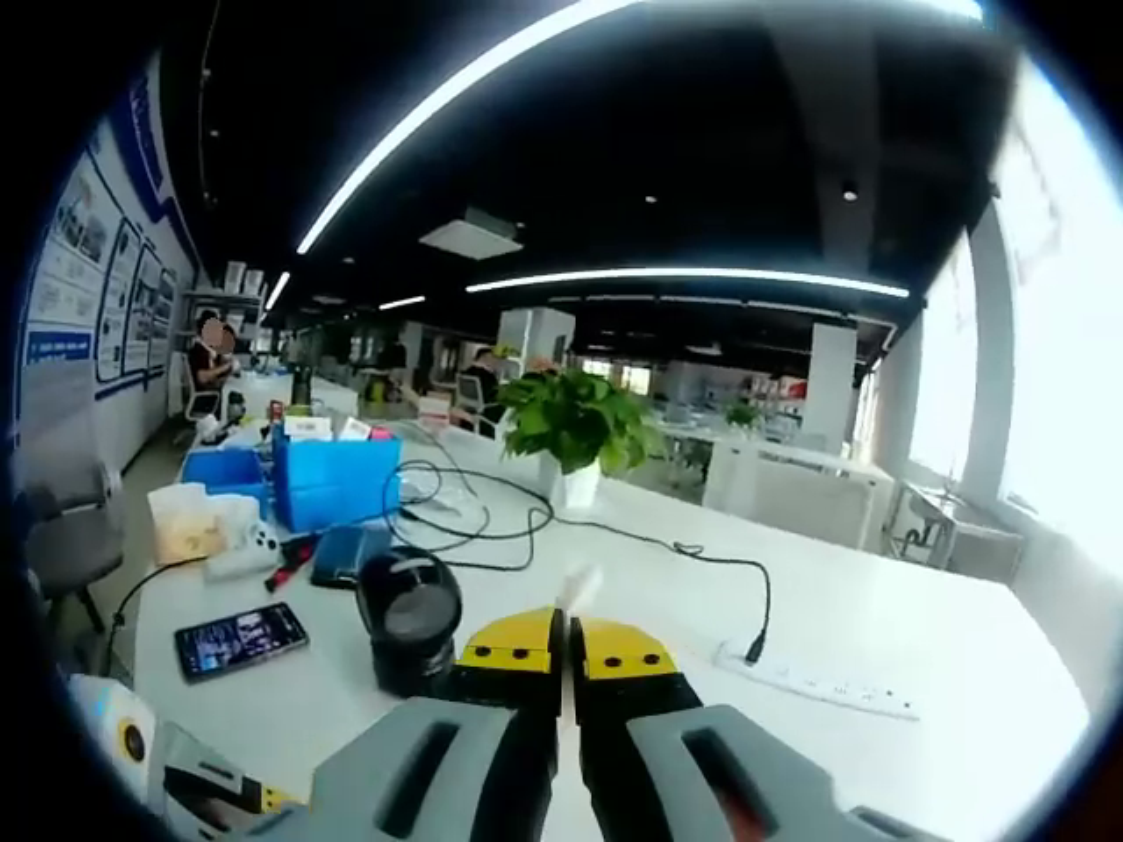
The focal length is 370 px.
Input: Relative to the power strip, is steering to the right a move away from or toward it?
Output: Toward
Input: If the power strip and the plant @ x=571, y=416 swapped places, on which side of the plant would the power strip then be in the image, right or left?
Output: Left
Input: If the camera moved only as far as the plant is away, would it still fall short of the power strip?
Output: No
